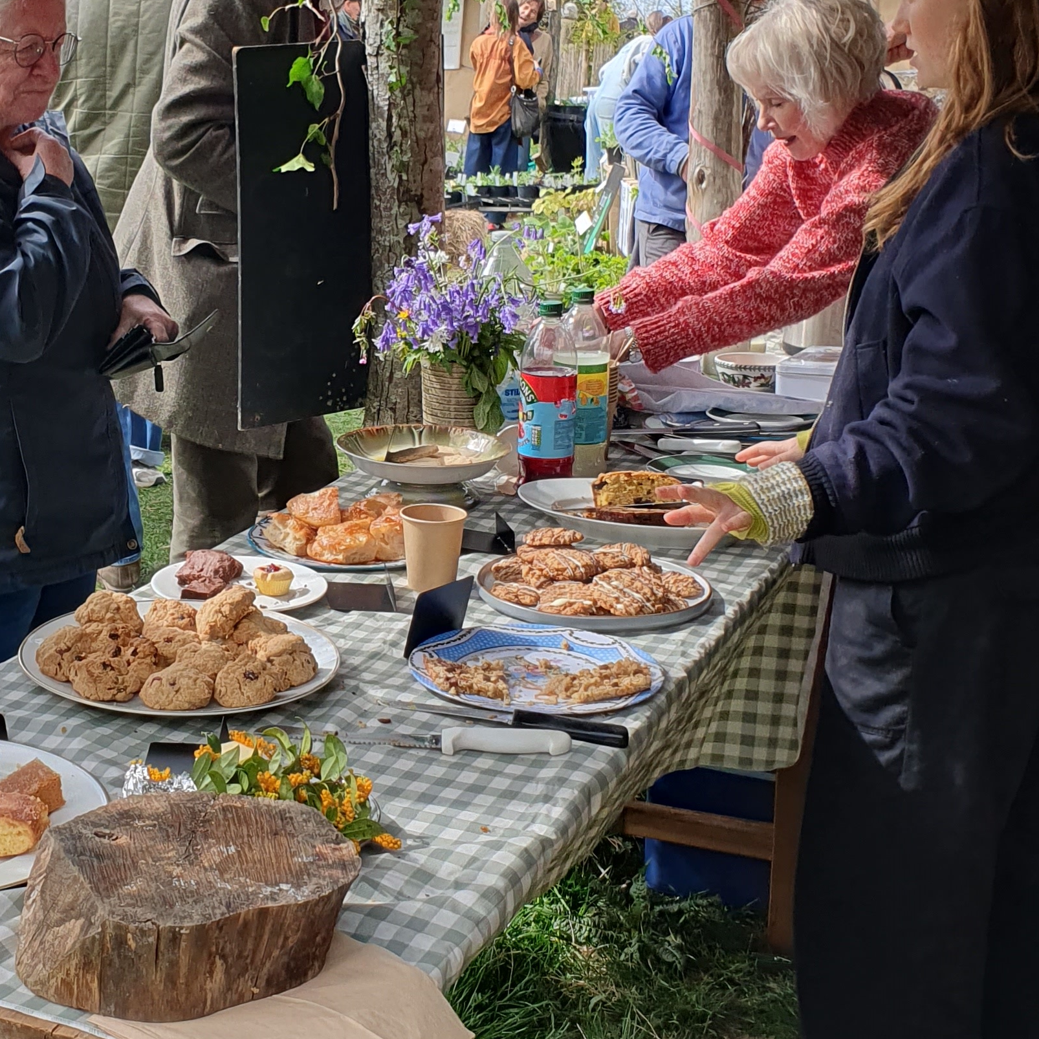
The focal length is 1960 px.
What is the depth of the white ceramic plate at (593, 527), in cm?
284.6
